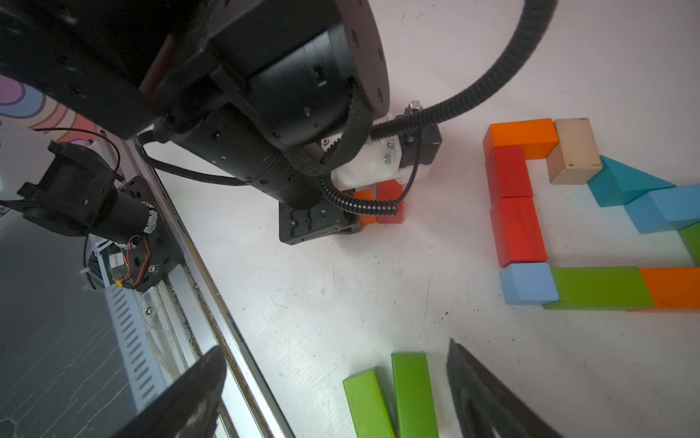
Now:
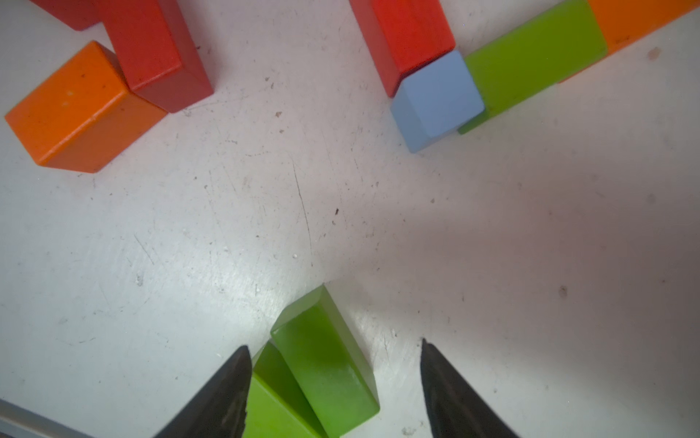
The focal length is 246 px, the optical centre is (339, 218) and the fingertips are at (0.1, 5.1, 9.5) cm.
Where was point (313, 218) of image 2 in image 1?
[431, 309]
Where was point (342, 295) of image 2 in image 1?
[434, 365]
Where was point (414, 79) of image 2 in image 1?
[518, 265]
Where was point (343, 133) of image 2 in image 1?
[465, 272]
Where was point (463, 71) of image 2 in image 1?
[549, 274]
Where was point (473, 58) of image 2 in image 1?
[557, 271]
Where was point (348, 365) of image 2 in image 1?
[426, 403]
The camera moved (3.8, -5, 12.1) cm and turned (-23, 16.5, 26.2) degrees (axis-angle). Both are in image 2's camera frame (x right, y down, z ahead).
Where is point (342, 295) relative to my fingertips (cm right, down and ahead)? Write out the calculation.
Same point in image 1: (434, 365)
Lens distortion: small, but non-square pixels can throw off triangulation
Estimated depth ~ 15.1 cm
Right of the camera ~ 0.2 cm
Down from the camera ~ 4.4 cm
Offset = (right, down, depth) - fingertips = (0.2, 4.4, 15.1) - (0.1, 5.1, 9.5) = (0.1, -0.7, 5.6) cm
Between the fingers? no
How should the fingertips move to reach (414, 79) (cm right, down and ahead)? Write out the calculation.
Same point in image 1: (518, 265)
Lens distortion: small, but non-square pixels can throw off triangulation
Estimated depth ~ 11.6 cm
Right of the camera ~ 3.5 cm
Down from the camera ~ -6.2 cm
Offset = (right, down, depth) - fingertips = (3.5, -6.2, 11.6) - (0.1, 5.1, 9.5) = (3.4, -11.3, 2.1) cm
Between the fingers? no
